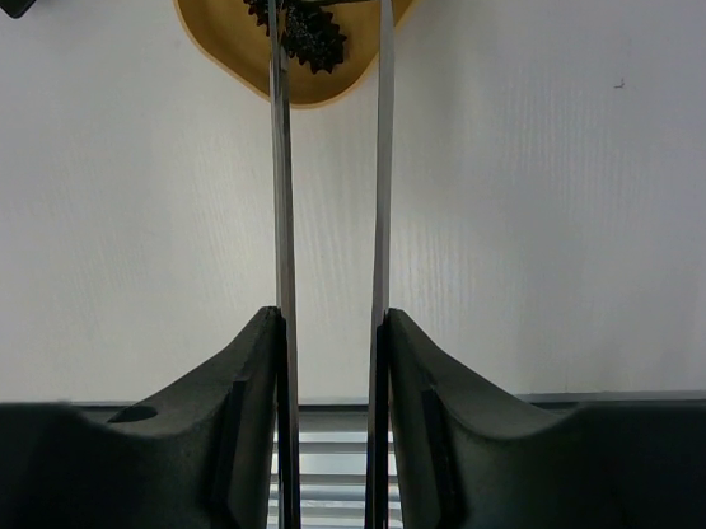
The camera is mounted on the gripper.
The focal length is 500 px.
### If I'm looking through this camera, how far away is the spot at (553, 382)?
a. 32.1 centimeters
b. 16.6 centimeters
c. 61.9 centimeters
a

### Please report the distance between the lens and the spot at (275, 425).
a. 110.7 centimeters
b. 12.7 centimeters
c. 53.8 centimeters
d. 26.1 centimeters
b

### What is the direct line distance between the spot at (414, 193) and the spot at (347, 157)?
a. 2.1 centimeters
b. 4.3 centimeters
b

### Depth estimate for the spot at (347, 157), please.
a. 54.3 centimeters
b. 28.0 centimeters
b

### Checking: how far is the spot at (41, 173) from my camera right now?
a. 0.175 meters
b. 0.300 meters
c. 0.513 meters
b

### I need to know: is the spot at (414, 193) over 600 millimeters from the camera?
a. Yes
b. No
b

